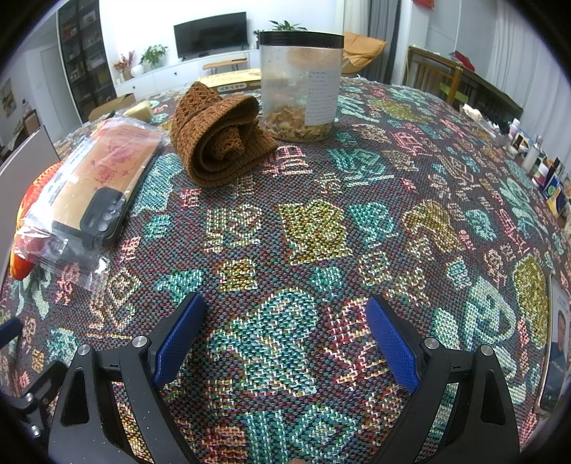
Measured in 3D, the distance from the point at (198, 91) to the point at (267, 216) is 15.4cm.
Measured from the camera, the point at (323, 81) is 17.2cm away.
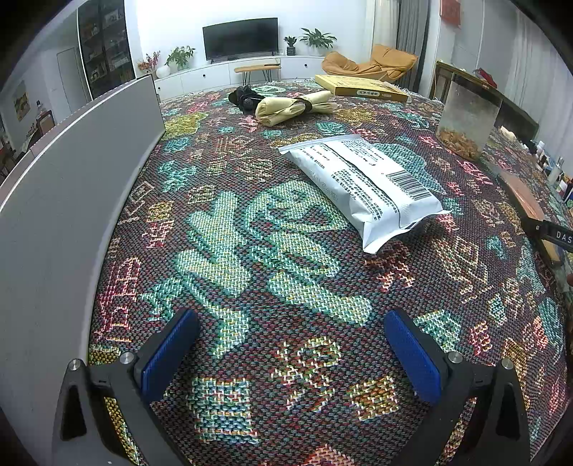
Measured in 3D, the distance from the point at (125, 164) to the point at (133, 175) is 1.9cm.
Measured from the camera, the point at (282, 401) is 8.8cm away.
